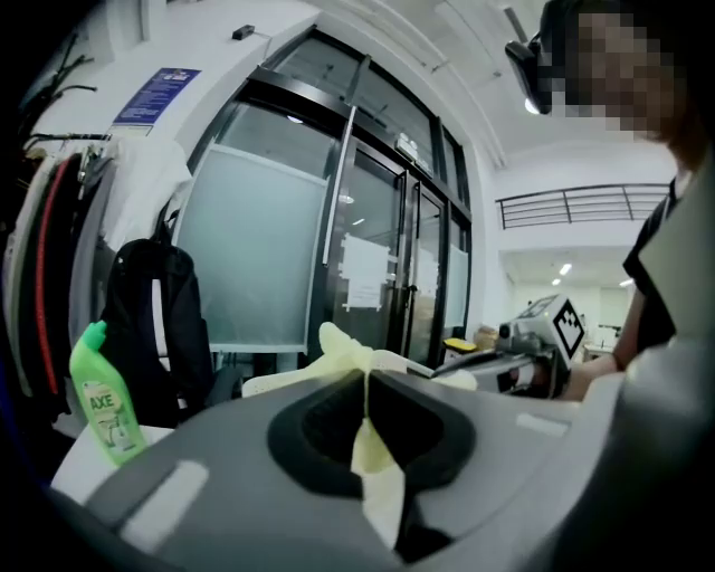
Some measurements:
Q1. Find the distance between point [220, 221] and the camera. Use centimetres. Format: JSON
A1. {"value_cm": 77.6}

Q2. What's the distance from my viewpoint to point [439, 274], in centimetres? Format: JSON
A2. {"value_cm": 206.2}

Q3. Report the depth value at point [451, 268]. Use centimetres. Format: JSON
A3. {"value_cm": 225.0}

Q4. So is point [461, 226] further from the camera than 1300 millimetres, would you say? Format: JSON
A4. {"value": true}

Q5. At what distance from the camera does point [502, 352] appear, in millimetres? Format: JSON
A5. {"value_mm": 169}

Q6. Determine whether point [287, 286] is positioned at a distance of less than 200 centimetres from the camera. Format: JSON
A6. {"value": true}

